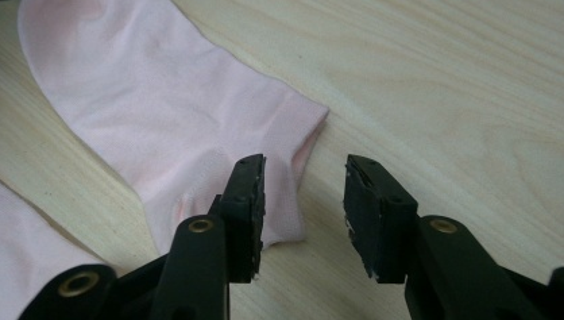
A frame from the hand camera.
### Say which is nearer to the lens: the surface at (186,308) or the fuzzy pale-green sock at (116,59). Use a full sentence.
There isn't a fuzzy pale-green sock in this view.

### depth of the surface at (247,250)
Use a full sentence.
Seen from the camera, the surface at (247,250) lies at a depth of 8 cm.

